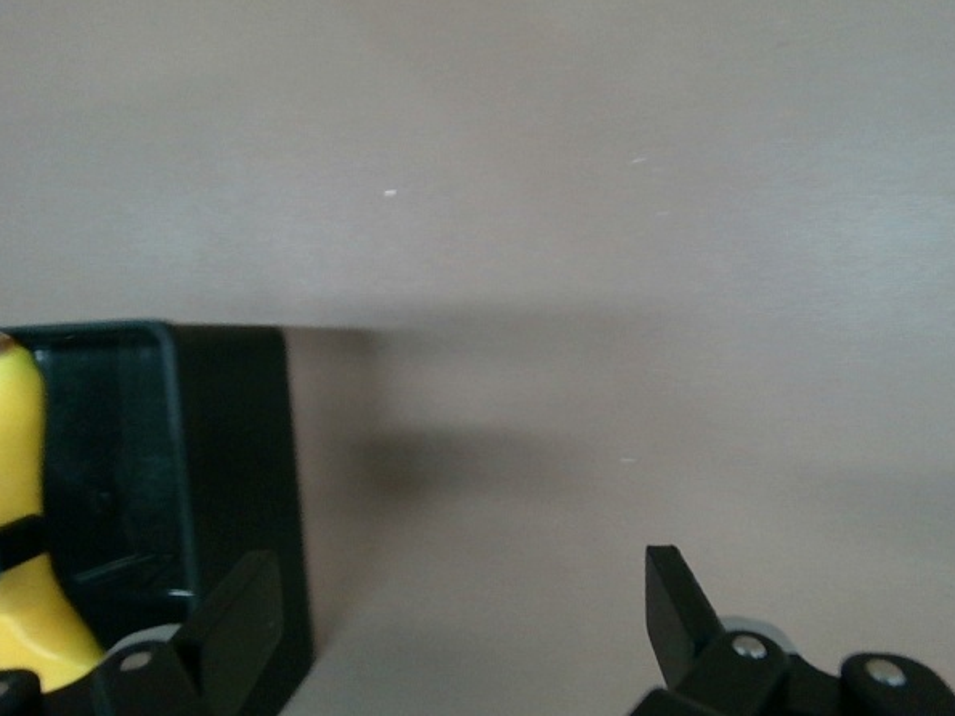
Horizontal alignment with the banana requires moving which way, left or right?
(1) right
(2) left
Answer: 2
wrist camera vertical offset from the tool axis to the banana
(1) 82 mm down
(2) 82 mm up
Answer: 1
